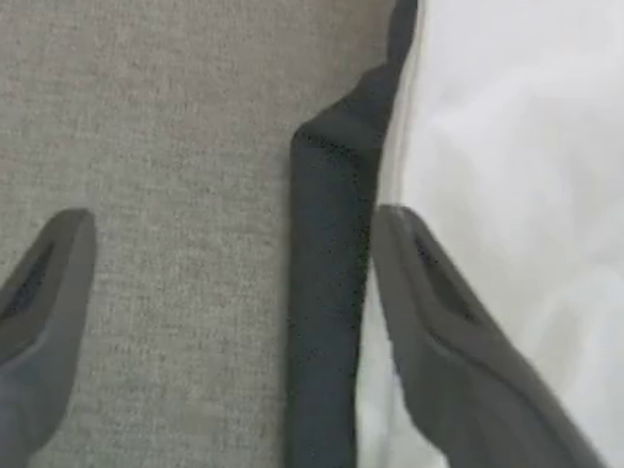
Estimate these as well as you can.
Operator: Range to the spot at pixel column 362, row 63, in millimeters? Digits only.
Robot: 225
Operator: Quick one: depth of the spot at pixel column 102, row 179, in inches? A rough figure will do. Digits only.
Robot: 7
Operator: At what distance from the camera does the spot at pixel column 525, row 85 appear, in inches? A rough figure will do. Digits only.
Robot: 8
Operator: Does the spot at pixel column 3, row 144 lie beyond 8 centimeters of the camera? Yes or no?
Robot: yes
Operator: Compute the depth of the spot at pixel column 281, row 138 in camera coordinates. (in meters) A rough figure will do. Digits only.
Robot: 0.20
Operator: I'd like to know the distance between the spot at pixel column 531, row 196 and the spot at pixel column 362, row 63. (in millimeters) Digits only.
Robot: 72
